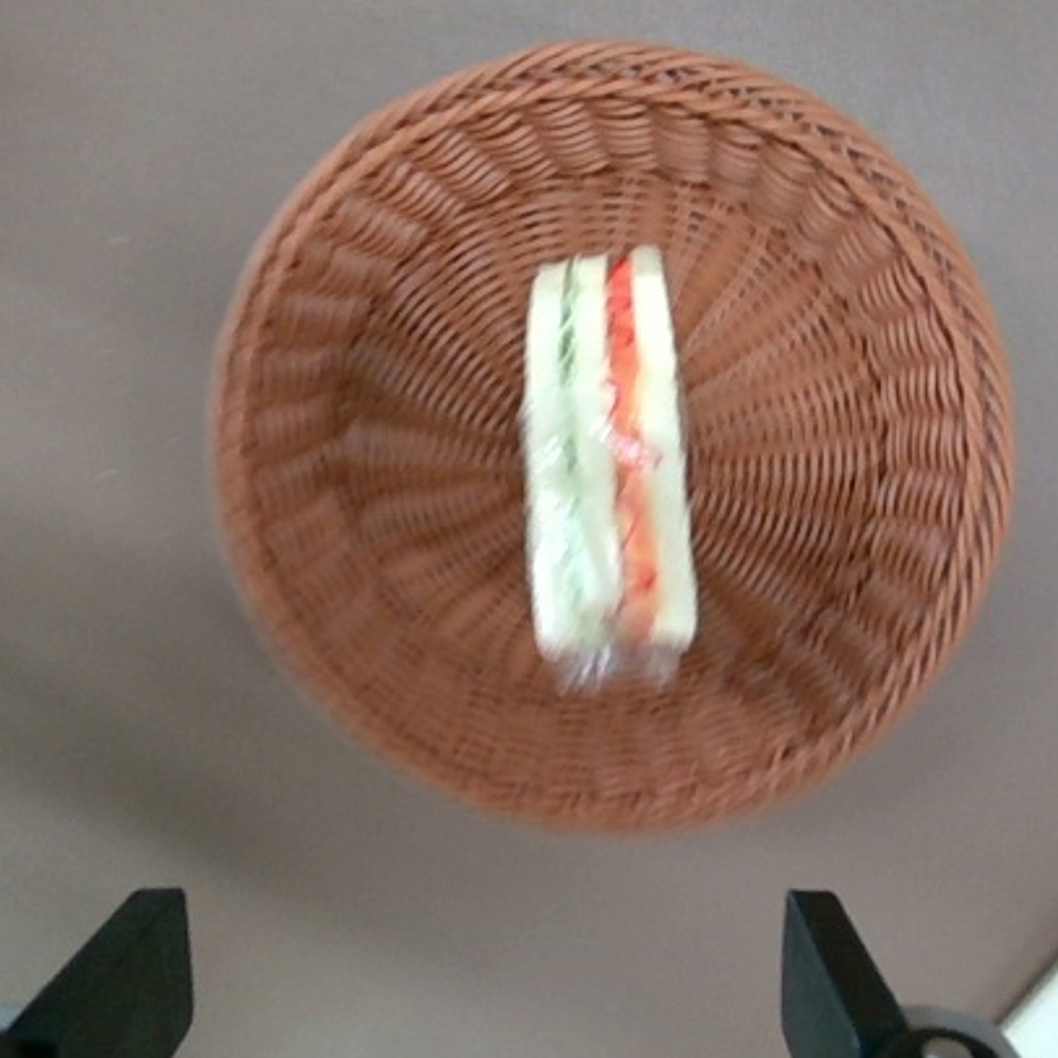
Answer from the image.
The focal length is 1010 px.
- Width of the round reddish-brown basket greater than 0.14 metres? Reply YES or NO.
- YES.
